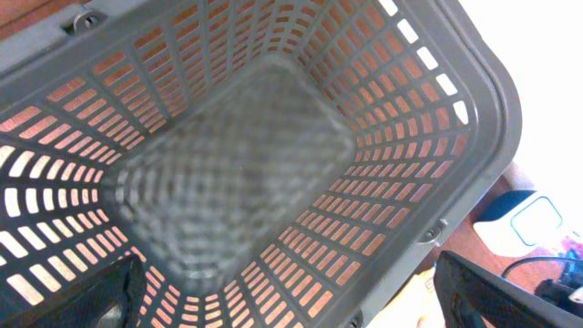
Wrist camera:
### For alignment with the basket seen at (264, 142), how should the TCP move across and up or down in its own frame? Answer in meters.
Left: 0.044m, down: 0.103m.

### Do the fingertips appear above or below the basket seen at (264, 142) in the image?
Below.

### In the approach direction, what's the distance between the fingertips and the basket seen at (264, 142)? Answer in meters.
0.366m.

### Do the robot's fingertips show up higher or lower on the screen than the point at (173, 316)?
Higher.

